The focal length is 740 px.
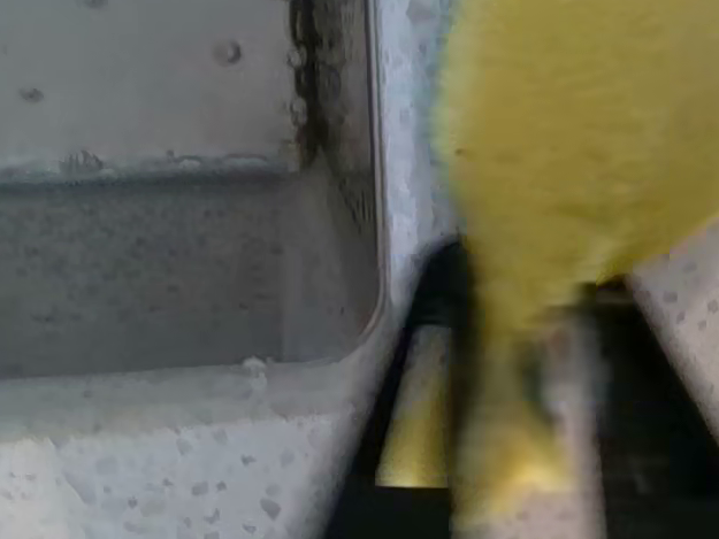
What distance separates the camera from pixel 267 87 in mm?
320

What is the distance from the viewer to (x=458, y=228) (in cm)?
11.5

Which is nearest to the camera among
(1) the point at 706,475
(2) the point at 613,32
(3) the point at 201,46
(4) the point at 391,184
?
(1) the point at 706,475

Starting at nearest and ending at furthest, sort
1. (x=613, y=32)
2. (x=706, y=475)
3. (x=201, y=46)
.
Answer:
(x=706, y=475), (x=613, y=32), (x=201, y=46)

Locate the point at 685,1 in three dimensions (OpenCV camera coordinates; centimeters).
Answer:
(4.7, -3.9, 10.4)

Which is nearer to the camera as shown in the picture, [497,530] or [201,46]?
[497,530]

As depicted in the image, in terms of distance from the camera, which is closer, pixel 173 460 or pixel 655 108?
pixel 655 108

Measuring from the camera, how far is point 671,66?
0.345ft

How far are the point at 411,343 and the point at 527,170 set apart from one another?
3.1cm

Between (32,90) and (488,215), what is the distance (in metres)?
0.266

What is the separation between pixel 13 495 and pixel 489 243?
94 millimetres

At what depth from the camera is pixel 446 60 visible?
0.111 metres

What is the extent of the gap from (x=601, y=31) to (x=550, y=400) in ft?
0.181

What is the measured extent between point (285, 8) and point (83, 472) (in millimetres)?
229

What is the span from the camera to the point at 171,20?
31.7cm

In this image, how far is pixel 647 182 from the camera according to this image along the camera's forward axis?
0.353ft

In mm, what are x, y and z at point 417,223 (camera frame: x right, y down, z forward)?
(10, -8, 126)

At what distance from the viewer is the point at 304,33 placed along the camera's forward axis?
1.046ft

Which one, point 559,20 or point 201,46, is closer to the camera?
point 559,20

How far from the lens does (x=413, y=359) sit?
0.334ft

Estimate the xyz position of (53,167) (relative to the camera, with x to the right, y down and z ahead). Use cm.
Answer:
(-12.4, -4.2, 32.6)

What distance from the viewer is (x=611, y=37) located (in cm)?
10.5

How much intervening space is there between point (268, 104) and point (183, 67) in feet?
0.121
